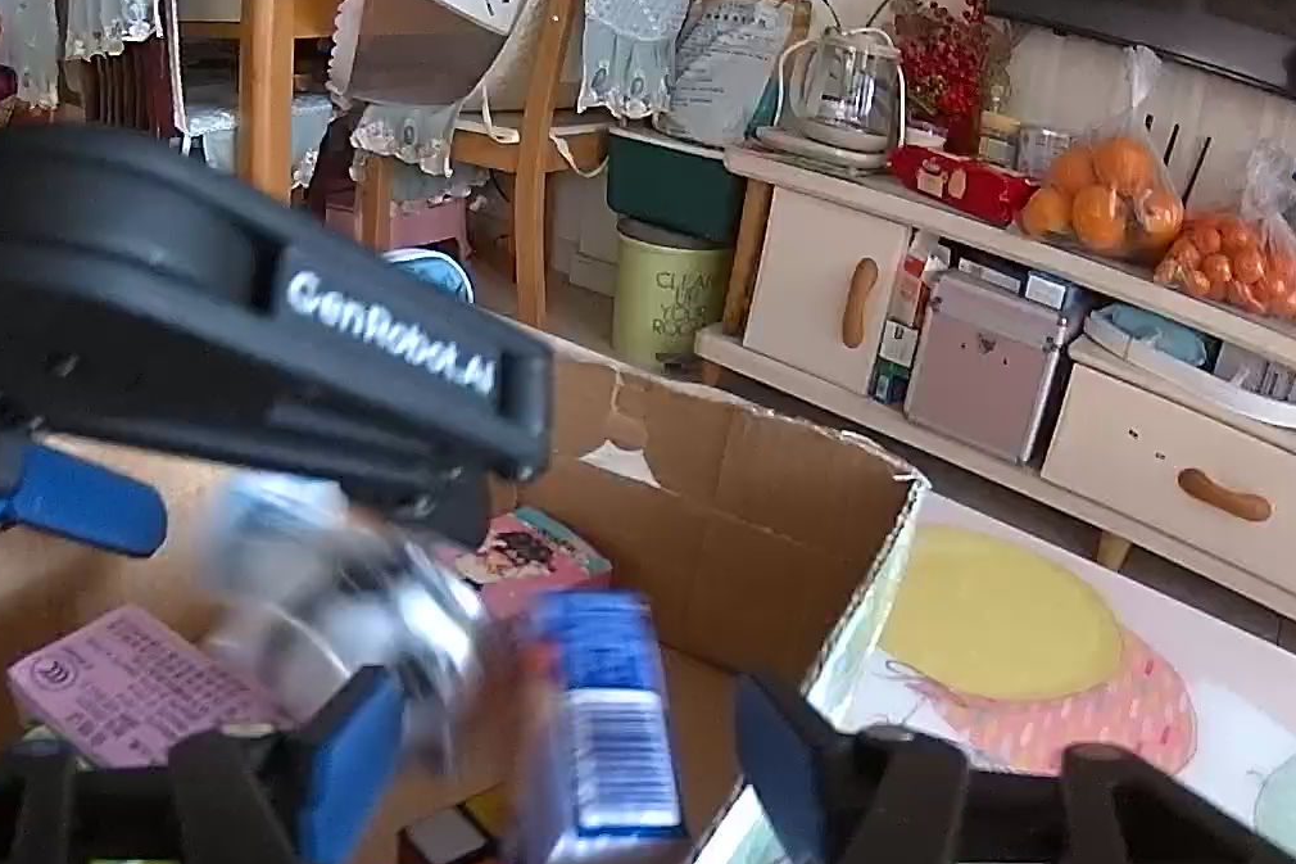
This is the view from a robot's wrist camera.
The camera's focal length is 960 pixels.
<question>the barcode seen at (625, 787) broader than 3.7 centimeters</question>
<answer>No</answer>
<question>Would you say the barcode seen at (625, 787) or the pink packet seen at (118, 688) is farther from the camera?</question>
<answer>pink packet</answer>
